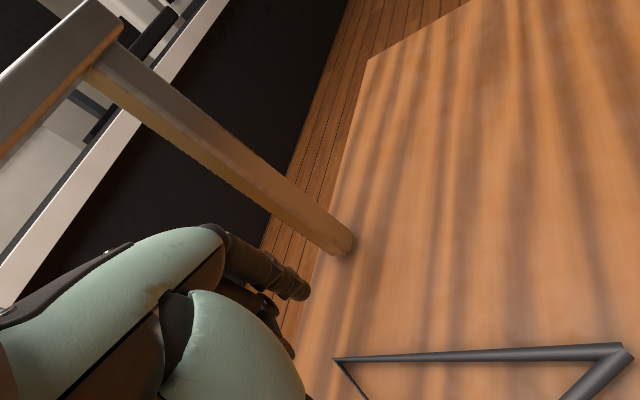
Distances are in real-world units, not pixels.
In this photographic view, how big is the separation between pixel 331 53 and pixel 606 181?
3292 millimetres

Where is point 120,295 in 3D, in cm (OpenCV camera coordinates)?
(-3.7, 1.8, 6.5)

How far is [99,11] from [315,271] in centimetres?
35.9

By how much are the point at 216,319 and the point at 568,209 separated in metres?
0.328

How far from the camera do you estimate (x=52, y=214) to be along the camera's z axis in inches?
54.53

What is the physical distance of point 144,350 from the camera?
0.061m

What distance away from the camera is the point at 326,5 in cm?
345.6

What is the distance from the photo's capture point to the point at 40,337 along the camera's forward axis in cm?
5.1

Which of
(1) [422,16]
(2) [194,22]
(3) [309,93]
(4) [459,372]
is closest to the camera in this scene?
(4) [459,372]

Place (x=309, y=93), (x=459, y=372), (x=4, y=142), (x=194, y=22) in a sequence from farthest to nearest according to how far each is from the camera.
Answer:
(x=309, y=93) > (x=194, y=22) > (x=459, y=372) > (x=4, y=142)

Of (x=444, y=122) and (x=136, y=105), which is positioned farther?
(x=444, y=122)

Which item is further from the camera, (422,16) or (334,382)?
(422,16)

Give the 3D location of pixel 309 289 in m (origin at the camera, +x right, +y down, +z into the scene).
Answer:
(-0.005, 0.046, 0.179)

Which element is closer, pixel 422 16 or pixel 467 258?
pixel 467 258

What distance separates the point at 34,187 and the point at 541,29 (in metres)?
3.615

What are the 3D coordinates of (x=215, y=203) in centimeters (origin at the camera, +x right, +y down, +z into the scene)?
(-62.1, 2.1, 204.5)

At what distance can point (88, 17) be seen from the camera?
0.256 meters

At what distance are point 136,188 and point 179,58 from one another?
0.799 metres

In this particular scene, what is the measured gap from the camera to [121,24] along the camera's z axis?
0.901ft

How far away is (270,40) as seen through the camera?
8.922 feet

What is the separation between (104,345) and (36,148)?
3.776 meters

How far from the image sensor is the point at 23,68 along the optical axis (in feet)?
0.723

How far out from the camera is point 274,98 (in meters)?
2.611
